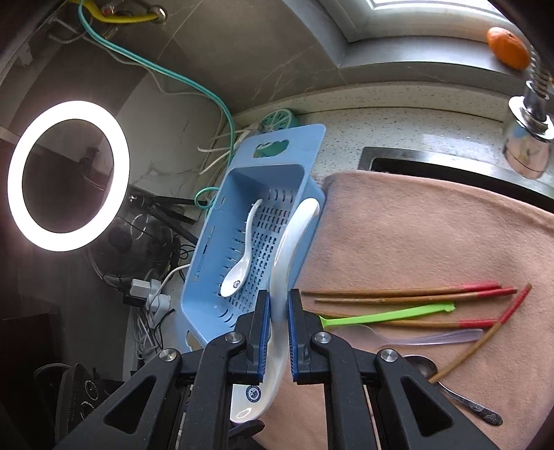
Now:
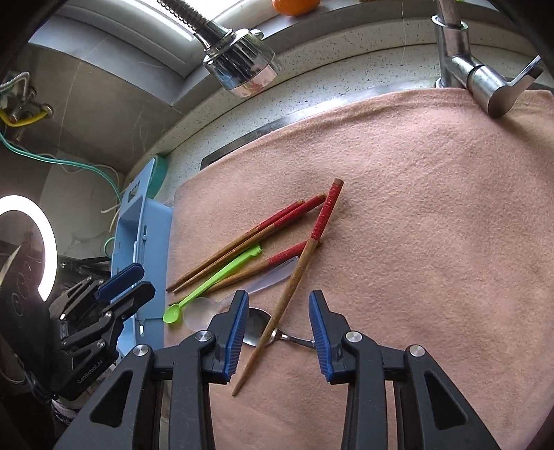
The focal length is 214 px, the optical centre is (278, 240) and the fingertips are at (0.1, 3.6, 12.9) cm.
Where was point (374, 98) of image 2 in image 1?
out of view
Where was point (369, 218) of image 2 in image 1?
[529, 320]
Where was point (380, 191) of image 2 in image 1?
[540, 303]
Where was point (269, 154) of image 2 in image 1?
[481, 213]
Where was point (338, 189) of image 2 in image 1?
[527, 292]
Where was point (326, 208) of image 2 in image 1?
[517, 302]
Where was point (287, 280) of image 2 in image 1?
[464, 344]
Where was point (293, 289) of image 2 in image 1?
[470, 355]
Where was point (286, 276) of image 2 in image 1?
[465, 340]
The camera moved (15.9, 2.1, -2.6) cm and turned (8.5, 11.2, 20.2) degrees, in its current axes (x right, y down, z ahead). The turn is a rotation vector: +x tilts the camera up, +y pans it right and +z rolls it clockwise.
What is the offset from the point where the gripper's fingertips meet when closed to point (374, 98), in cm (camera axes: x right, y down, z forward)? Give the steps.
Same point in image 1: out of view, so can't triangulate
Estimated depth ≈ 14.0 cm
Right of the camera ≈ 8.3 cm
Down from the camera ≈ -12.2 cm
From the fingertips = (right, down, depth) - fingertips = (8.3, -12.2, 14.0) - (0.1, 3.6, 12.9) = (8.2, -15.8, 1.1) cm
Would closing now pinch that exact spot? no
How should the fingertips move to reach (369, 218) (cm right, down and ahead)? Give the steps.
Same point in image 1: (529, 320)
Lens distortion: too large to triangulate
Estimated depth ≈ 13.8 cm
Right of the camera ≈ 6.3 cm
Down from the camera ≈ -1.5 cm
From the fingertips = (right, down, depth) - fingertips = (6.3, -1.5, 13.8) - (0.1, 3.6, 12.9) = (6.2, -5.1, 0.9) cm
Would closing now pinch that exact spot? no
